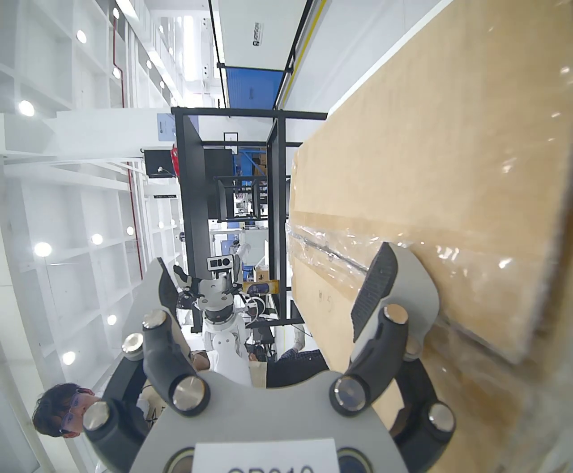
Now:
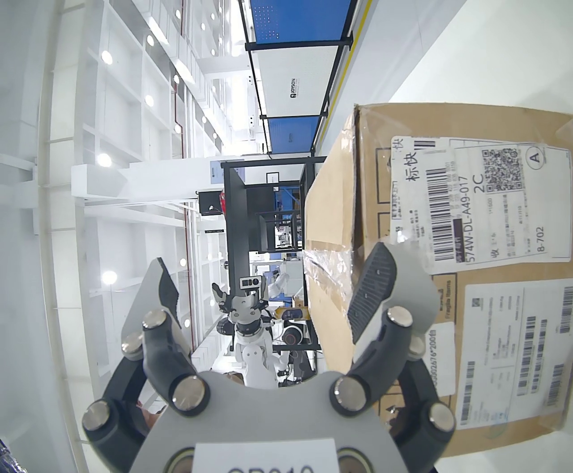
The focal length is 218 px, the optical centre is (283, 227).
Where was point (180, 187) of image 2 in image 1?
[121, 143]
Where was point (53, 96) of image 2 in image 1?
out of view
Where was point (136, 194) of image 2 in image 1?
[67, 151]
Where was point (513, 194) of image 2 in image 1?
out of view
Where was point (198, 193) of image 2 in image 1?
[143, 151]
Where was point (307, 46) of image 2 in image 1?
out of view
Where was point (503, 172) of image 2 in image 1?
out of view
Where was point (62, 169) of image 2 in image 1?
out of view
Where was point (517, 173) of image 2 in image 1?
out of view
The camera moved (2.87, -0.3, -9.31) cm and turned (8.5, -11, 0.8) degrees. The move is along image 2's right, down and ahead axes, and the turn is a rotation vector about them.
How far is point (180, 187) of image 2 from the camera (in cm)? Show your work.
In image 1: (121, 143)
Lens distortion: too large to triangulate
Depth ≈ 423.7 cm
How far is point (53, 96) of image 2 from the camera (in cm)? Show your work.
In image 1: out of view, so can't triangulate
Depth ≈ 388.5 cm
